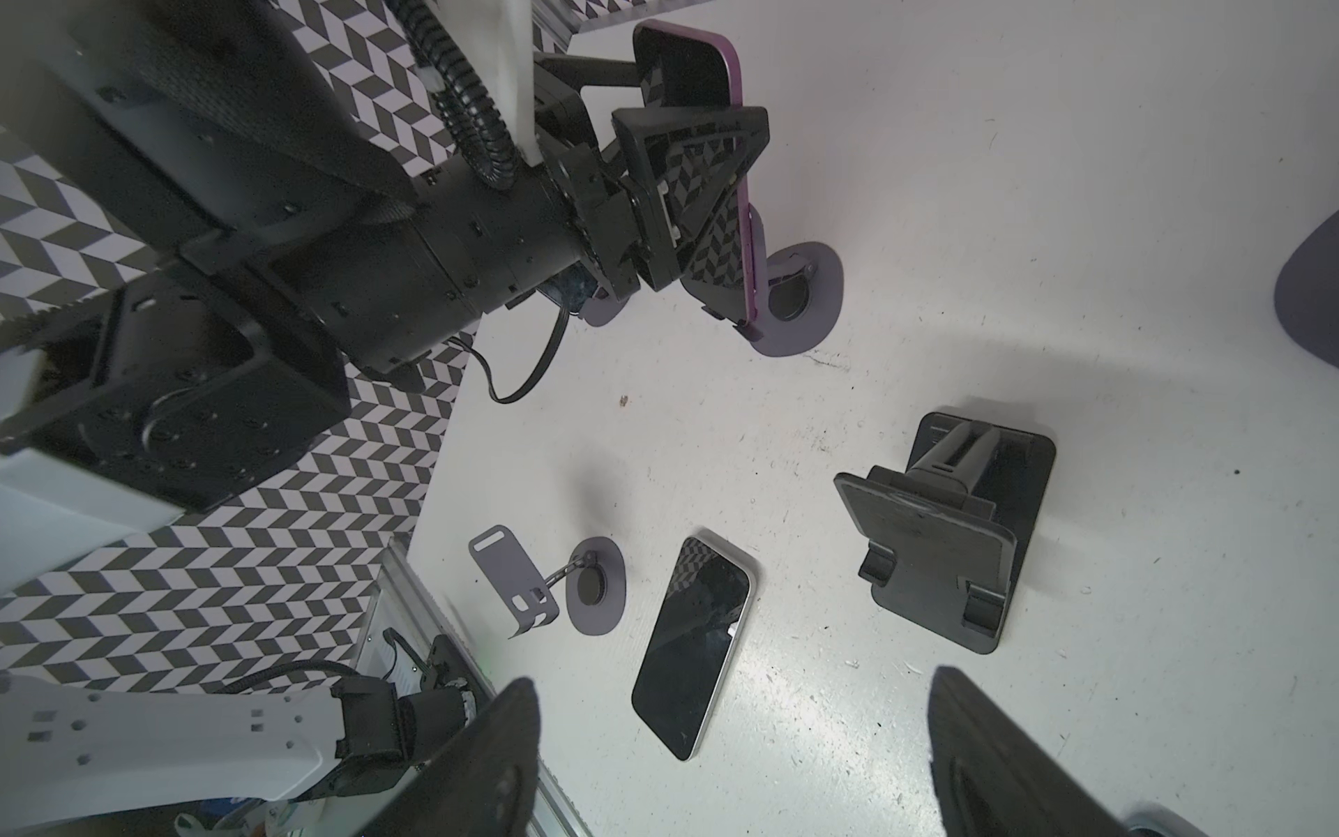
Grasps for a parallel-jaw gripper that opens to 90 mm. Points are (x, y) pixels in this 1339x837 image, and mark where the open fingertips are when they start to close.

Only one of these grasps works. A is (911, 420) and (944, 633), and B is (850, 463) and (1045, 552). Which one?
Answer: B

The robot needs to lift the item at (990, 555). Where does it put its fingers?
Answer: [[832, 511], [1048, 534]]

